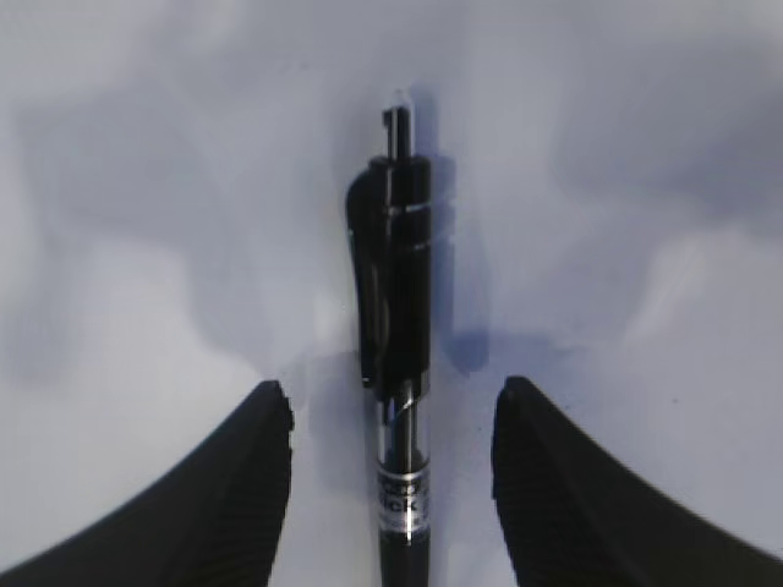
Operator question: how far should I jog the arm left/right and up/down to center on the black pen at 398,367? Right: 0.2 cm, up: 0.6 cm
